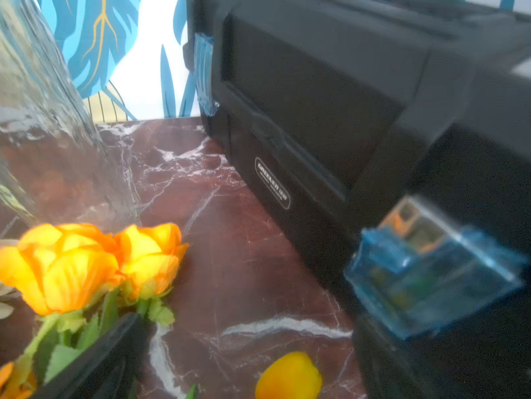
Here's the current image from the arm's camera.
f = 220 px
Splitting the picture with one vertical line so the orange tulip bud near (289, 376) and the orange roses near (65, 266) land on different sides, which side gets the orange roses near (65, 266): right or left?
left
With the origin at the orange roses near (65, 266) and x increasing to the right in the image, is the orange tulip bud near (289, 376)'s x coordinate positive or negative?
positive
